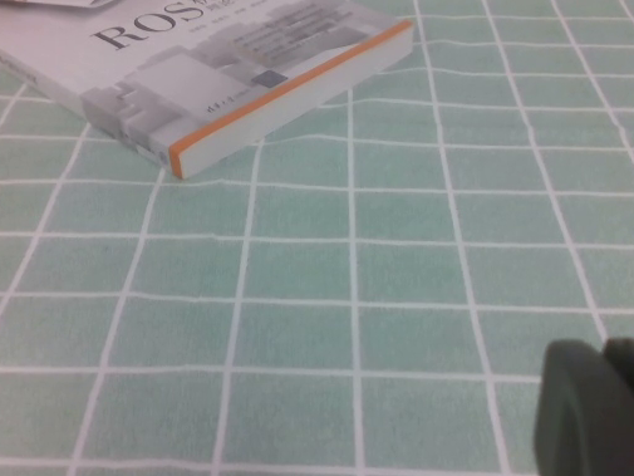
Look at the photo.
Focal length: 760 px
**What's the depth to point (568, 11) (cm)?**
The camera is 51.8 centimetres from point (568, 11).

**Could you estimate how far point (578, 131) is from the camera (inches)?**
About 16.0 inches.

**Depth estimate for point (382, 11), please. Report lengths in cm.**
Point (382, 11) sits about 49.3 centimetres away.

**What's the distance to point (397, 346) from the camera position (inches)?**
That's 11.3 inches.

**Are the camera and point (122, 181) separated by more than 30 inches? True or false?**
False.

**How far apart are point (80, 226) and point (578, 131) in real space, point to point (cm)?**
Around 25.7 centimetres.

